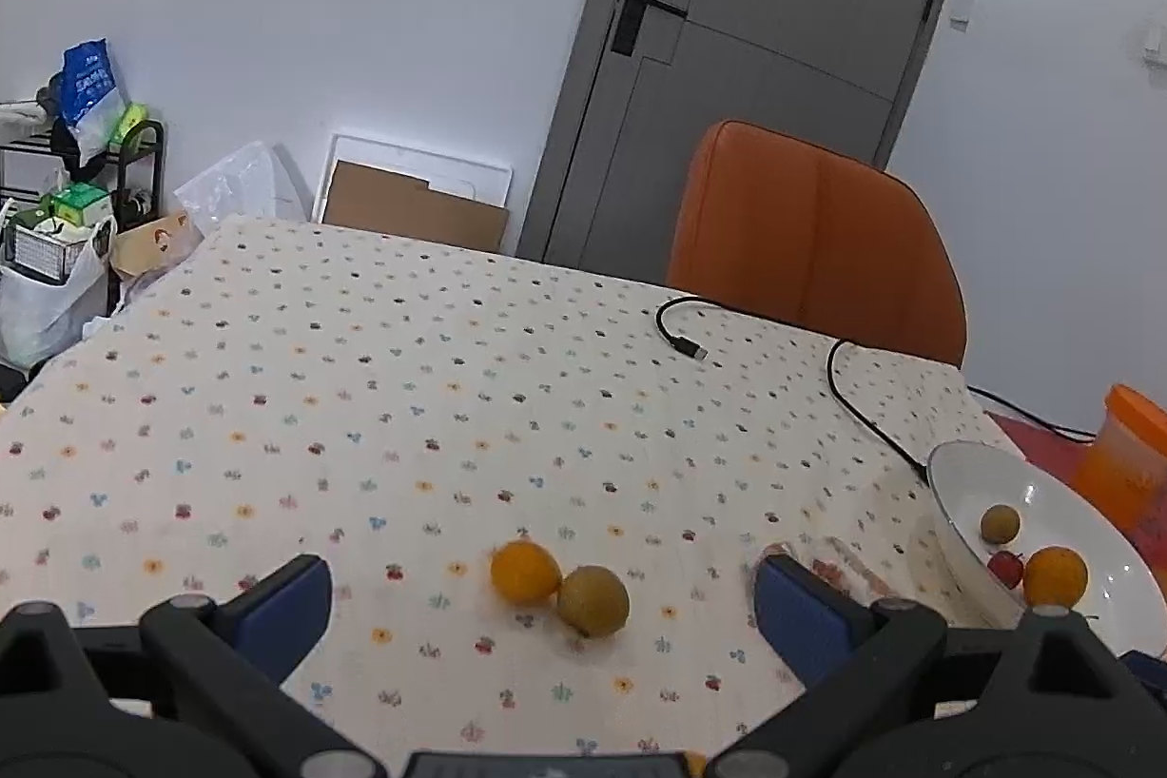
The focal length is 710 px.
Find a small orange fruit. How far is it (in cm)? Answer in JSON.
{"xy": [524, 573], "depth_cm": 26.4}
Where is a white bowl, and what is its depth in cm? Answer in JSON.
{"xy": [1121, 603], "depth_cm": 34.0}
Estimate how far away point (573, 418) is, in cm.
40.2
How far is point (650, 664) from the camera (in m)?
0.260
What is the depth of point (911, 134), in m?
1.626
